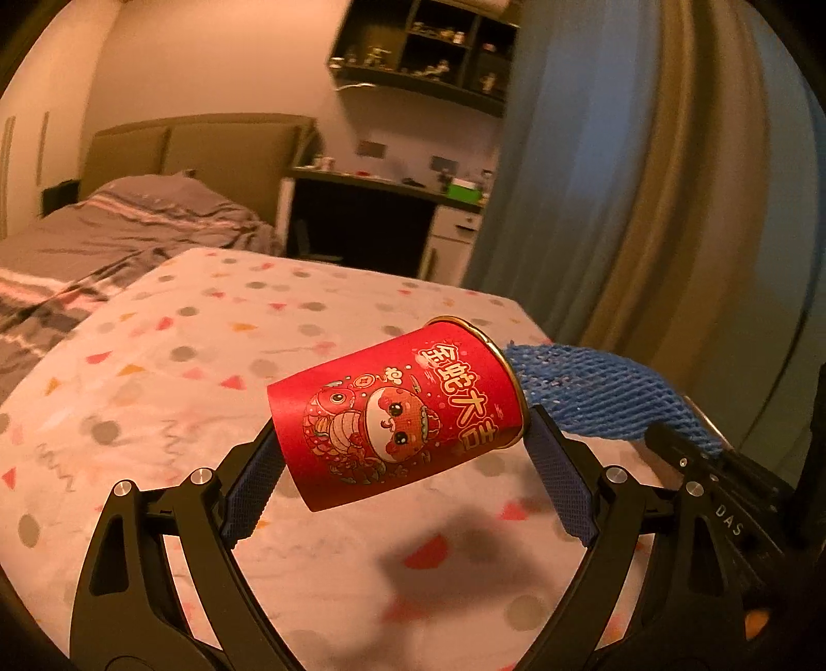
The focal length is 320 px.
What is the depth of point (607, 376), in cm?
17.2
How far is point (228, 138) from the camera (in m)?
1.305
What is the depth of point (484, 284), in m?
1.246
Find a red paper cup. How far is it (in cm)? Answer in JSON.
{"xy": [388, 415], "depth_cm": 9.8}
